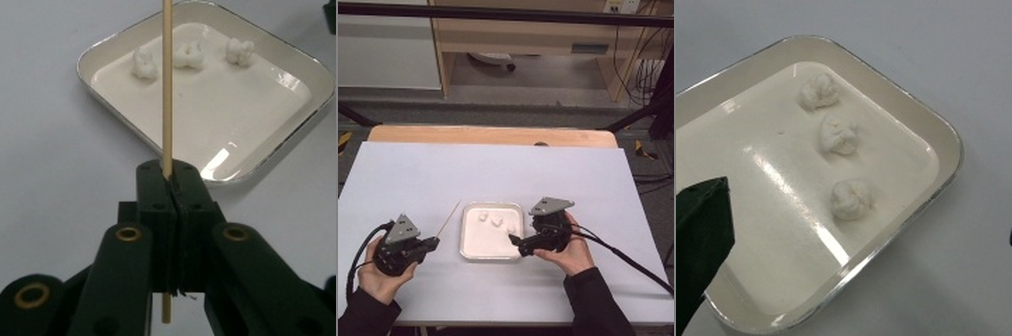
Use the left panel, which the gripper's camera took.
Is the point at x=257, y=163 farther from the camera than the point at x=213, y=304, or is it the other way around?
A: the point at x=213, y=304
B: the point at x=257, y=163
B: the point at x=257, y=163
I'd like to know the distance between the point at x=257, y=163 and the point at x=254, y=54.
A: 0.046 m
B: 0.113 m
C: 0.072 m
B: 0.113 m
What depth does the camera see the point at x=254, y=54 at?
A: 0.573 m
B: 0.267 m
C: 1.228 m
B: 0.267 m
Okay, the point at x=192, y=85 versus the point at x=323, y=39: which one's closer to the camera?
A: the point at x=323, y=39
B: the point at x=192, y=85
B: the point at x=192, y=85
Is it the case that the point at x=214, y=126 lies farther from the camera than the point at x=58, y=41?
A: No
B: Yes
A: No
